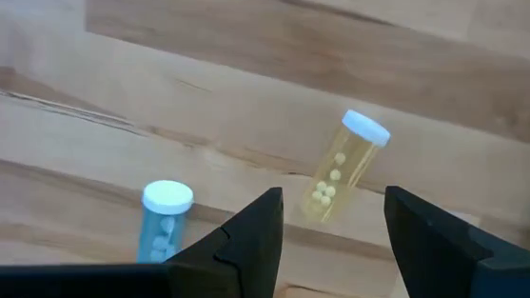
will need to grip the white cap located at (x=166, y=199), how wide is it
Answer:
around 0.029 m
